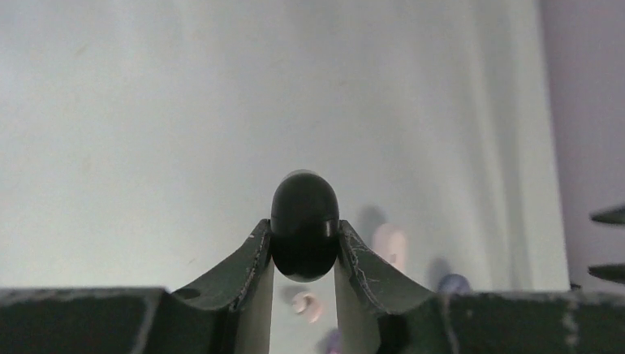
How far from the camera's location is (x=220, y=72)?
0.849 feet

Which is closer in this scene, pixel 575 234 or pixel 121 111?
pixel 121 111

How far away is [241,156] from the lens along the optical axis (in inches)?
10.48

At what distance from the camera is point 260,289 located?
3.47 inches

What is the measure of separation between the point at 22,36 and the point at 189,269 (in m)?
0.17

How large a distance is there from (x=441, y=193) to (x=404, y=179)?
0.08 metres

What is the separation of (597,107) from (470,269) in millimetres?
492

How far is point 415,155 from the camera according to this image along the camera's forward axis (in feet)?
1.33

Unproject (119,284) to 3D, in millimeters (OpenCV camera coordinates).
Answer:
(-118, 66, 211)

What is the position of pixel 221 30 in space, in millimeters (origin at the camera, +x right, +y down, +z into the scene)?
(-68, -109, 261)

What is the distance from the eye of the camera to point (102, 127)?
21.0cm

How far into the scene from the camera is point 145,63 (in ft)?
0.74

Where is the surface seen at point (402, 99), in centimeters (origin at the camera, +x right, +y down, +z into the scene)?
(10.1, -8.7, 39.5)

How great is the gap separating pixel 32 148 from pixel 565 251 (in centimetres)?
90.0

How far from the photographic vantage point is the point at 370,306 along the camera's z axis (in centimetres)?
6.2

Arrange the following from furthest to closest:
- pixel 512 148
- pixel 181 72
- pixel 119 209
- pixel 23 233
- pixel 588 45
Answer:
pixel 588 45, pixel 512 148, pixel 181 72, pixel 119 209, pixel 23 233

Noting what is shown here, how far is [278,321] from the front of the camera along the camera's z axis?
11.04 inches

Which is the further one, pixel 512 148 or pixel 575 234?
pixel 575 234

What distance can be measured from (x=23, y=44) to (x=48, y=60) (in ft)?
0.04

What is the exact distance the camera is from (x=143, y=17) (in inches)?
8.94

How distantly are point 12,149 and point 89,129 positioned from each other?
0.04m

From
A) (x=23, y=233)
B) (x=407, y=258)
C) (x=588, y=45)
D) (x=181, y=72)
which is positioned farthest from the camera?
(x=588, y=45)

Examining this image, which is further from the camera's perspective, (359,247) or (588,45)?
(588,45)
